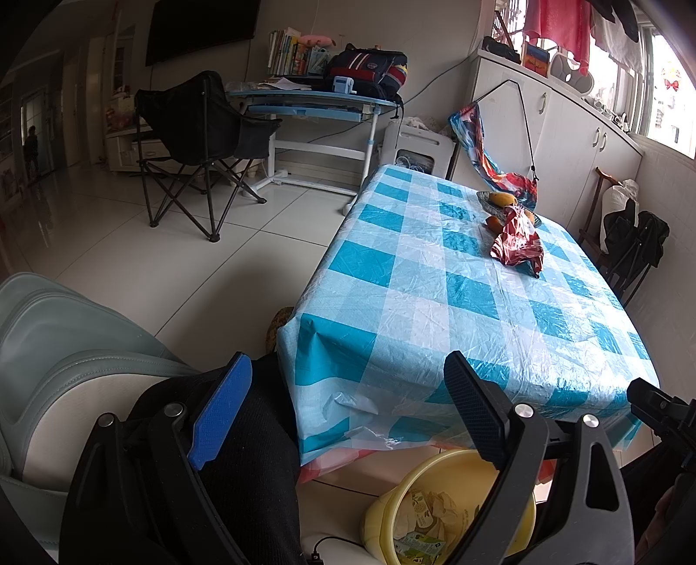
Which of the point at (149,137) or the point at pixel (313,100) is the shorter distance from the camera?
the point at pixel (313,100)
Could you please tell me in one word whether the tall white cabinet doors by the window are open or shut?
Shut
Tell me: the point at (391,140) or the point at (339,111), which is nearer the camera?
the point at (339,111)
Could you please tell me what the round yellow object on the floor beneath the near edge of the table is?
It is a yellow waste bin with some rubbish inside.
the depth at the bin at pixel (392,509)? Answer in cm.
about 21.1 centimetres
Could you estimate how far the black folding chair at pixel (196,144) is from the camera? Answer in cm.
about 76.9 centimetres
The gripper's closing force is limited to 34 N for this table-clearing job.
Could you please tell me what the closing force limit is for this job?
The gripper's closing force is limited to 34 N.
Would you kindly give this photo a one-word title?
Tidying
